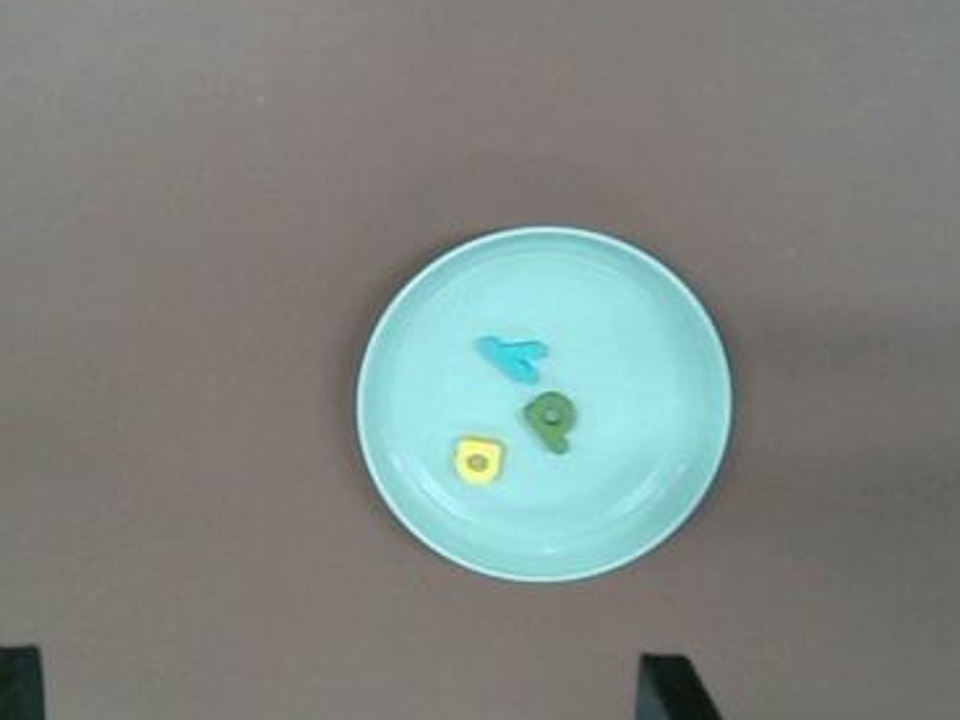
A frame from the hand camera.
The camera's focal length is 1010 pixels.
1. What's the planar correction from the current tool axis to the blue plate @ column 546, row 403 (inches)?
The gripper should go 3.4in right and 1.5in down.
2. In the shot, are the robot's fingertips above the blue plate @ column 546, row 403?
No.
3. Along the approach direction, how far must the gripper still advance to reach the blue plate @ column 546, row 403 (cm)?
Around 39.1cm to go.
